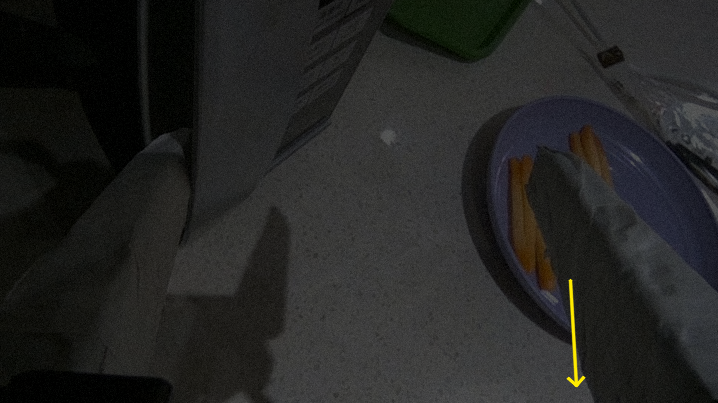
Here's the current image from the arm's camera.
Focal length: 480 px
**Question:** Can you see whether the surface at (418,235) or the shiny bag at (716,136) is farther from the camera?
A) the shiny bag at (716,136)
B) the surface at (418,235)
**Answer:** A) the shiny bag at (716,136)

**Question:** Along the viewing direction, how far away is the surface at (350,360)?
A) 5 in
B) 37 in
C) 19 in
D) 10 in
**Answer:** D) 10 in

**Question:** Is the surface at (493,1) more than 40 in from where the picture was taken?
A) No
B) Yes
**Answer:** A) No

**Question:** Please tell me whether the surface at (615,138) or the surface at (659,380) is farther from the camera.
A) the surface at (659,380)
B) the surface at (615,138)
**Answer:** B) the surface at (615,138)

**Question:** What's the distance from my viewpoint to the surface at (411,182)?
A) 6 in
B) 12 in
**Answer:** B) 12 in

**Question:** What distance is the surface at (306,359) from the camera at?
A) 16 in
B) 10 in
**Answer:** B) 10 in

